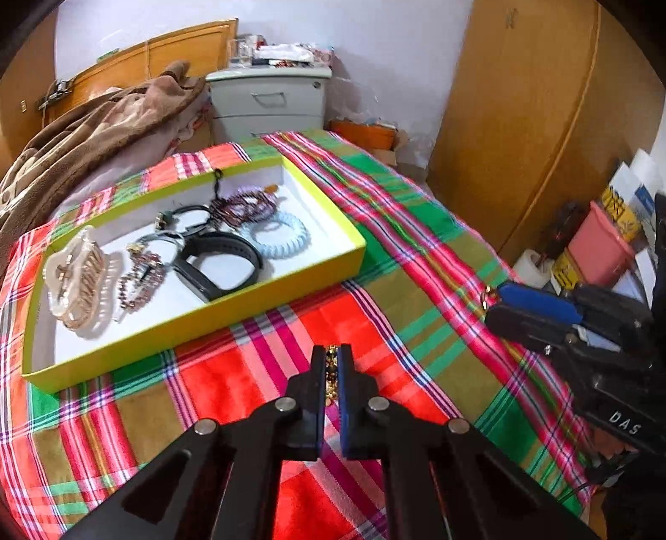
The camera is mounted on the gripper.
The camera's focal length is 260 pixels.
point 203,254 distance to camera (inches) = 7.5
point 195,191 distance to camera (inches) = 8.7
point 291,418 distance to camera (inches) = 2.8
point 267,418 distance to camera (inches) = 2.7
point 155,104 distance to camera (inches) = 20.6
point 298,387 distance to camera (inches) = 3.5
